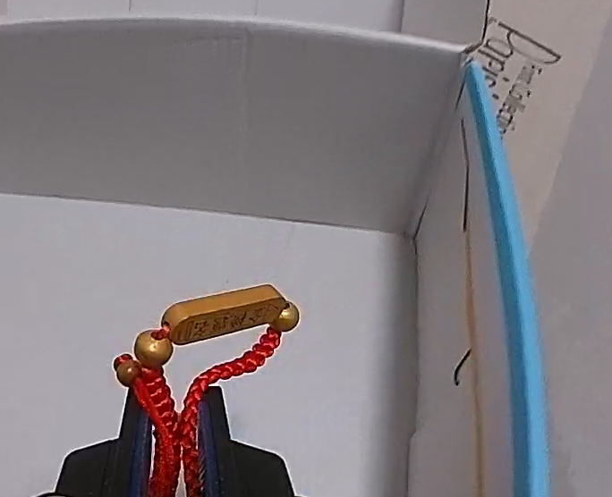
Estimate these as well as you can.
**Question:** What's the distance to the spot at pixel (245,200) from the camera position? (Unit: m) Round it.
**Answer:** 0.29m or so.

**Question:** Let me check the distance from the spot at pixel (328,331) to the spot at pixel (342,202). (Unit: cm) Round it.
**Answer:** Approximately 7cm.

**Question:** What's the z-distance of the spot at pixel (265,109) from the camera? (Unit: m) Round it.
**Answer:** Close to 0.24m.

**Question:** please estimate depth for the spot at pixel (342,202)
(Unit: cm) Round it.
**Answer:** 29cm, roughly.

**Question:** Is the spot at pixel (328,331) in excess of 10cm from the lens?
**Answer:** Yes

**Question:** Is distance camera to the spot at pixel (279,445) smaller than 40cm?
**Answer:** Yes

